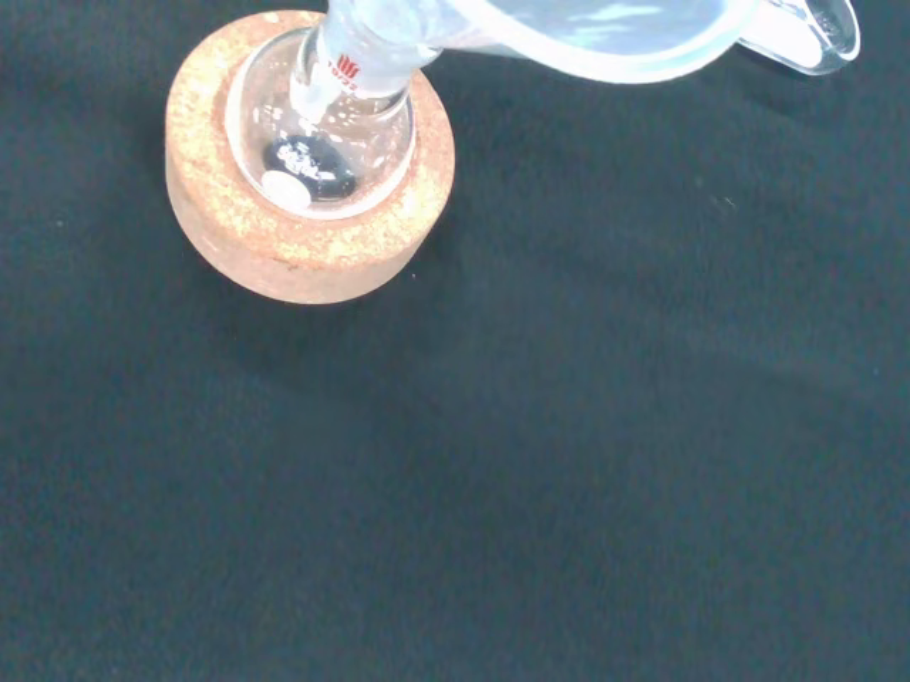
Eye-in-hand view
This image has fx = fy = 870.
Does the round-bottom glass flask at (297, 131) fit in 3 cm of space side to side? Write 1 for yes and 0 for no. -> 0
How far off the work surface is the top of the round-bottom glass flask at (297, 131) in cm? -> 6.7 cm
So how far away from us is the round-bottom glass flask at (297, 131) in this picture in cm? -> 22.3 cm
